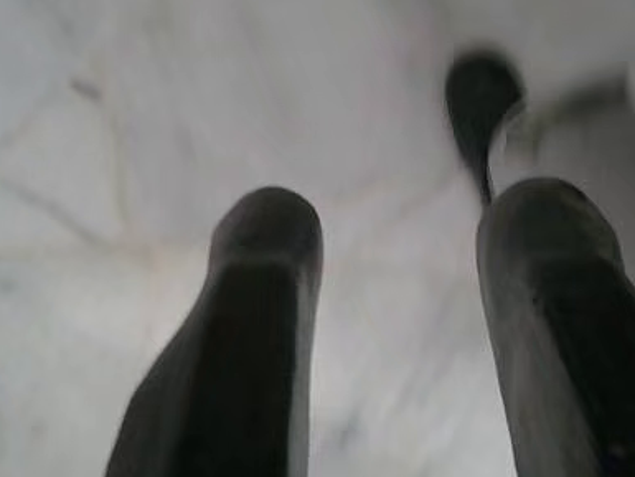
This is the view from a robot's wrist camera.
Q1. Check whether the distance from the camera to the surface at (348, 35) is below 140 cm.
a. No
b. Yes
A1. b

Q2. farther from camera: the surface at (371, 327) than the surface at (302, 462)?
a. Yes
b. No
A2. a

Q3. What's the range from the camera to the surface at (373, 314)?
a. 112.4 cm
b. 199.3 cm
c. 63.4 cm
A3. c

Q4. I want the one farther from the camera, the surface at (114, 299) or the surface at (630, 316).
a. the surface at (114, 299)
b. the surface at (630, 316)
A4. a

